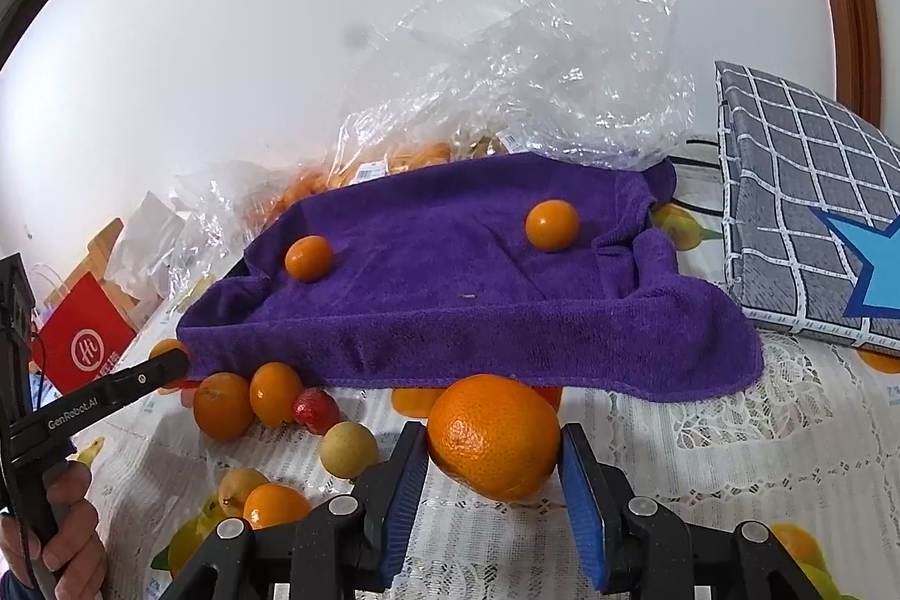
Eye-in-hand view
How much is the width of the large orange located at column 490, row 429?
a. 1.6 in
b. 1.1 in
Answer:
a.
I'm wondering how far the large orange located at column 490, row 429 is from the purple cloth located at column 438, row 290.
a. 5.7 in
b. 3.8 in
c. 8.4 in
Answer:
a.
